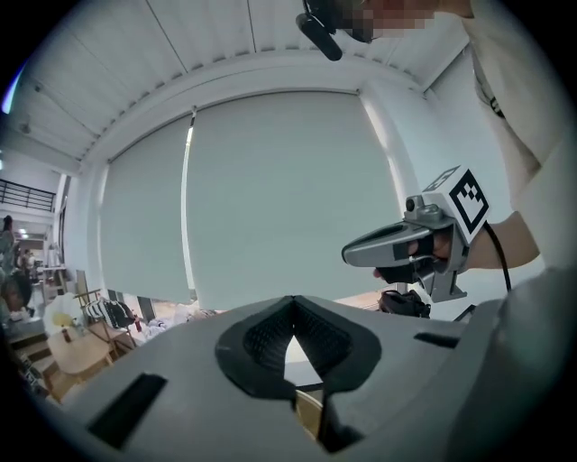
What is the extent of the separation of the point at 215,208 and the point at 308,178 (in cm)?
74.8

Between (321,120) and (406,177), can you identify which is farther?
(321,120)

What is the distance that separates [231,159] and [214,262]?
2.709 ft

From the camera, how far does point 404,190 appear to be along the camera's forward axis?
91.8 centimetres

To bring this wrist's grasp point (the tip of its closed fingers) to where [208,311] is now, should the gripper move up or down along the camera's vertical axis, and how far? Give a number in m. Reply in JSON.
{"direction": "down", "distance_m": 0.593}

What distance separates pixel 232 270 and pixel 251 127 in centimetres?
119.8

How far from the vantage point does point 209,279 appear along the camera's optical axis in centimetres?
92.7

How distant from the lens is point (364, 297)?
3.014 feet

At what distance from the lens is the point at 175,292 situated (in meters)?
0.91

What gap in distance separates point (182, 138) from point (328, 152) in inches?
56.03

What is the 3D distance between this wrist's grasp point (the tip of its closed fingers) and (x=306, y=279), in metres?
0.87

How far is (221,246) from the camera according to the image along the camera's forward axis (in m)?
0.94

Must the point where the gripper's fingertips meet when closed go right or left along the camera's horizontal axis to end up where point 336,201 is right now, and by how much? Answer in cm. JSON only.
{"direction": "right", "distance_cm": 34.5}

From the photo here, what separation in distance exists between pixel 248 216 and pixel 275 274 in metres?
0.46

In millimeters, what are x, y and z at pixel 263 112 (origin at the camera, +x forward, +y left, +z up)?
(1019, 233, 1087)

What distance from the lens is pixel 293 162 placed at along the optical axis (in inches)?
38.78

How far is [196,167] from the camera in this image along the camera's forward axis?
3.235 ft

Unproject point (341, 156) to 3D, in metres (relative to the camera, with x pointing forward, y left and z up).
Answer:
(0.992, -0.426, 0.596)

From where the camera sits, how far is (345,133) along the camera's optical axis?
1.01 meters

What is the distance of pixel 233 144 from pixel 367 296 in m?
1.65

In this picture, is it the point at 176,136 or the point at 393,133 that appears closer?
the point at 393,133

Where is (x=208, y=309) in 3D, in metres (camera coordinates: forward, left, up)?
(0.910, 0.643, -0.639)

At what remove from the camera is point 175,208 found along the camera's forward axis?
37.86 inches

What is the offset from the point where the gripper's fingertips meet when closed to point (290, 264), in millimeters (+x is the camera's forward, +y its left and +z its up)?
(822, -5, -193)
